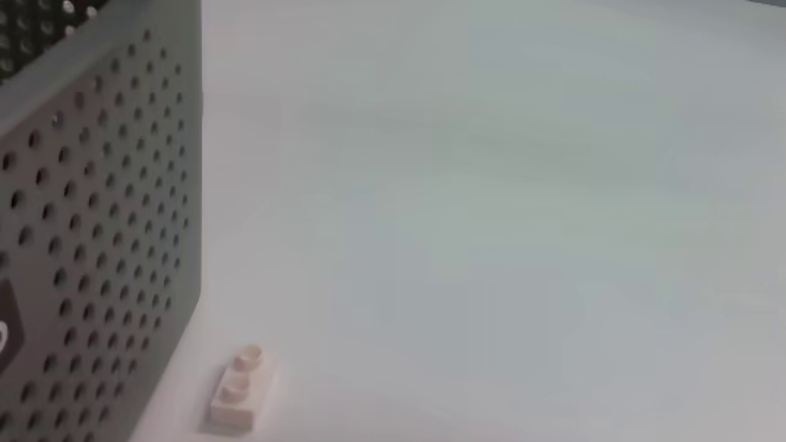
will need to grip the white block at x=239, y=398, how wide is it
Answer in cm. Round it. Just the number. 2
